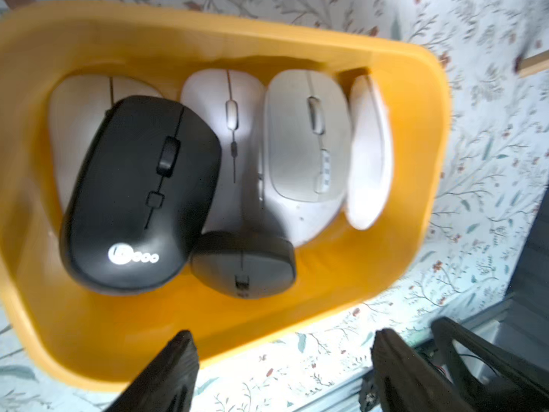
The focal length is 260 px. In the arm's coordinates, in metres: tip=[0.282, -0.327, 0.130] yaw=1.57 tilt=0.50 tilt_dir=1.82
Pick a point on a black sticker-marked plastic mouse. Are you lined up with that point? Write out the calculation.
Black sticker-marked plastic mouse: pixel (243, 265)
Spot straight below the gripper: (247, 283)
Error right in the image ≈ -0.002 m
Error up in the image ≈ 0.012 m
Image right, in the arm's axes = (cos(yaw), sin(yaw)) = (cos(1.57), sin(1.57)) = (0.001, 1.000)
Image up, in the arm's axes = (-sin(yaw), cos(yaw)) = (-1.000, 0.001)
Move = error right * image right + error up * image up = -0.002 * (0.001, 1.000) + 0.012 * (-1.000, 0.001) = (-0.012, -0.002) m
New position = tip + move = (0.282, -0.327) + (-0.012, -0.002) = (0.270, -0.329) m
Length of the move = sqrt((-0.012)^2 + (-0.002)^2) = 0.012 m
Lined up (within 0.02 m)? 0.012 < 0.02, so yes
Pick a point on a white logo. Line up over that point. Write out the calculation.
White logo: pixel (122, 254)
Spot straight below the gripper: (247, 283)
Error right in the image ≈ -0.050 m
Error up in the image ≈ 0.021 m
Image right, in the arm's axes = (cos(yaw), sin(yaw)) = (cos(1.57), sin(1.57)) = (0.001, 1.000)
Image up, in the arm's axes = (-sin(yaw), cos(yaw)) = (-1.000, 0.001)
Move = error right * image right + error up * image up = -0.050 * (0.001, 1.000) + 0.021 * (-1.000, 0.001) = (-0.021, -0.050) m
New position = tip + move = (0.282, -0.327) + (-0.021, -0.050) = (0.261, -0.377) m
Length of the move = sqrt((-0.021)^2 + (-0.050)^2) = 0.054 m
Lined up to begin with (within 0.02 m)? 0.054 >= 0.02, so no
